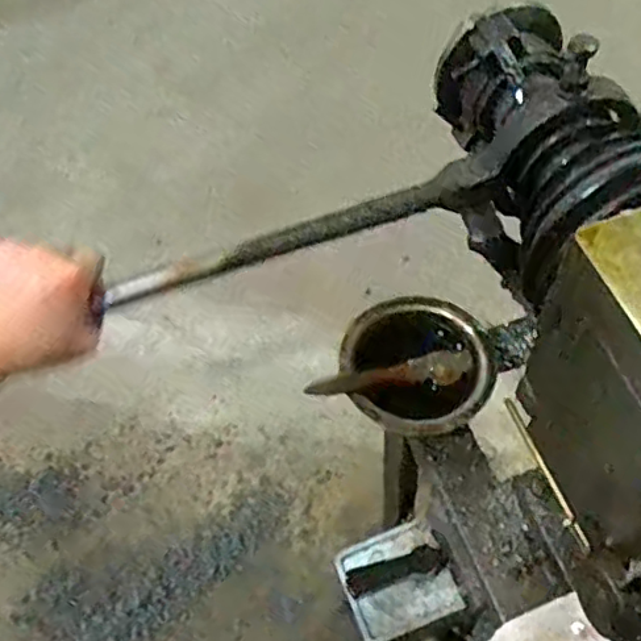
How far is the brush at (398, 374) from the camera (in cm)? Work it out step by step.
Opposite edges: (310, 383), (470, 369)
Physical size across the line of sight ≈ 13.9 cm
Size in pixels = √((470 − 310)² + (383 − 369)²) = 161 px
Focal length ≈ 740 px
Distance = focal length × physical size / size in pixels = 740 × 13.9 / 161 = 63.9 cm
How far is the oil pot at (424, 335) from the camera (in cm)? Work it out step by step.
Opposite edges: (337, 366), (496, 366)
Physical size across the line of sight ≈ 14.1 cm
Size in pixels = 496 − 337 = 159 px
Distance = focal length × physical size / size in pixels = 740 × 14.1 / 159 = 65.6 cm
